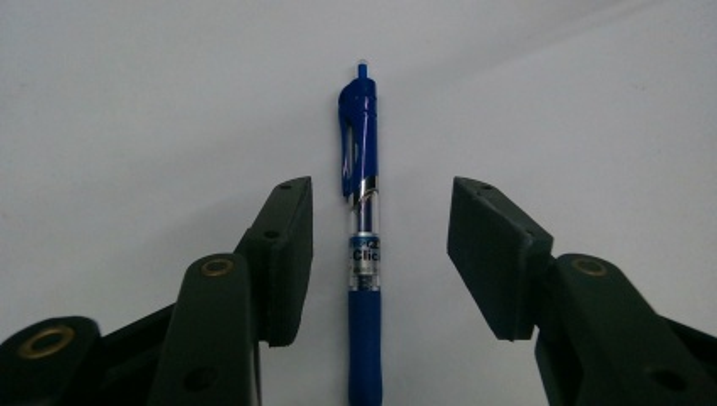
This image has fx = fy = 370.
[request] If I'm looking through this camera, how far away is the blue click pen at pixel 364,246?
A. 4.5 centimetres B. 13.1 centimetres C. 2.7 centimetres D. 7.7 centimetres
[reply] B
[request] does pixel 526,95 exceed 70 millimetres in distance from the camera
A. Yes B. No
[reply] A
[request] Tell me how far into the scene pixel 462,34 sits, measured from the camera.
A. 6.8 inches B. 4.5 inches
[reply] A
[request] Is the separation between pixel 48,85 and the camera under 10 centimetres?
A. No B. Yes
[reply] A
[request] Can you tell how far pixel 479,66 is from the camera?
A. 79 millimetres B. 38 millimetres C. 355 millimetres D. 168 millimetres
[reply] D
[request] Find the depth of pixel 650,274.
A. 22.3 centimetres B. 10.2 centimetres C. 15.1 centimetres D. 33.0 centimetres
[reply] C
